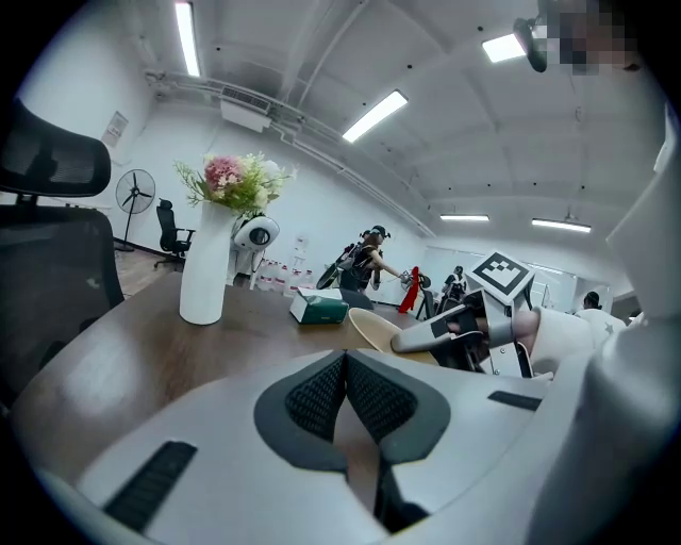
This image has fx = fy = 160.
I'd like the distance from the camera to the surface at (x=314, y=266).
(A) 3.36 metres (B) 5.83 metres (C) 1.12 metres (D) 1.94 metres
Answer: A
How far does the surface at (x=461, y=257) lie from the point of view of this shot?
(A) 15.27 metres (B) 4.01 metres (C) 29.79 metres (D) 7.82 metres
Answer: B
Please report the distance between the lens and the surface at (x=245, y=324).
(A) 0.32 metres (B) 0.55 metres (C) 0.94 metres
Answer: A
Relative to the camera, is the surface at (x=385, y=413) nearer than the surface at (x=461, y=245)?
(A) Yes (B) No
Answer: A
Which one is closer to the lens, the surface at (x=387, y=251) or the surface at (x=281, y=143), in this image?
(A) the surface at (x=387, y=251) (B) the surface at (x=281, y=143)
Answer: B
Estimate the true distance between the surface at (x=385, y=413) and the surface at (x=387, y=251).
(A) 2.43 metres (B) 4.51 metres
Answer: B
